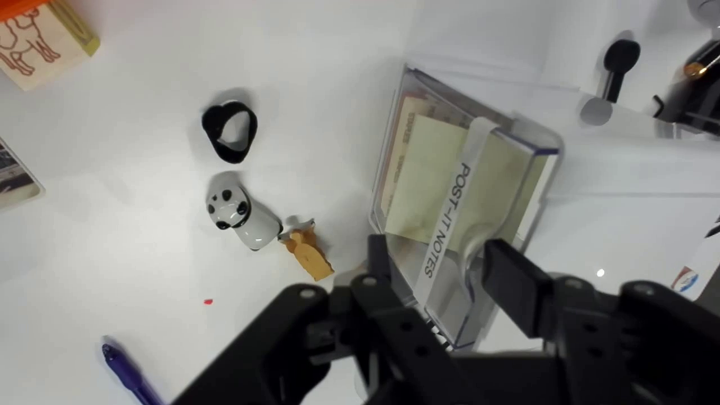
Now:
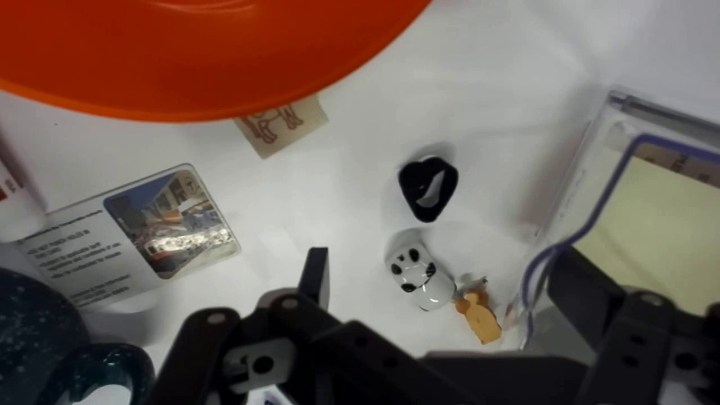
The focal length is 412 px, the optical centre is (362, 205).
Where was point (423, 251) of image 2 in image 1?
[238, 192]
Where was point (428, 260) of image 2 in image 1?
[240, 199]
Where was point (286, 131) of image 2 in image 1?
[44, 64]
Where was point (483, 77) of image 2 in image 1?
[269, 26]
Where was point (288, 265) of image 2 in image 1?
[102, 206]
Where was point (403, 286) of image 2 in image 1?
[217, 223]
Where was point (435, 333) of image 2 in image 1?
[273, 274]
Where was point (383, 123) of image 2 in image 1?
[175, 67]
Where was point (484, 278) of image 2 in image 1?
[311, 220]
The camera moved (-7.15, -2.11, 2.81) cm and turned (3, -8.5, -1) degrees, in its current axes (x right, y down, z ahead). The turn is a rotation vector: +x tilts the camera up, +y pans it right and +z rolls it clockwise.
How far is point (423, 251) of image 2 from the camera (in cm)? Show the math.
In image 1: (238, 192)
Lens distortion: small
Without the rotation = (238, 192) rotated by (-3, 8.5, 1) degrees = (302, 212)
Shift in x = 302 - 423 = -121 px
Pixels from centre = 302 - 362 = -60 px
Depth = (focal length × move right - pixels from centre × move ahead) / shift = (412 × (-7.15) - (-60) × 2.81) / (-121) = (-2945.8 - (-168.6)) / (-121) = -2777.2 / (-121) = 23.0 cm
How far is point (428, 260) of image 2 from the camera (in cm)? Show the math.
In image 1: (240, 199)
Lens distortion: small
Without the rotation = (240, 199) rotated by (-3, 8.5, 1) degrees = (304, 219)
Shift in x = 304 - 428 = -124 px
Pixels from centre = 304 - 362 = -58 px
Depth = (focal length × move right - pixels from centre × move ahead) / shift = (412 × (-7.15) - (-58) × 2.81) / (-124) = (-2945.8 - (-162.98)) / (-124) = -2782.82 / (-124) = 22.4 cm
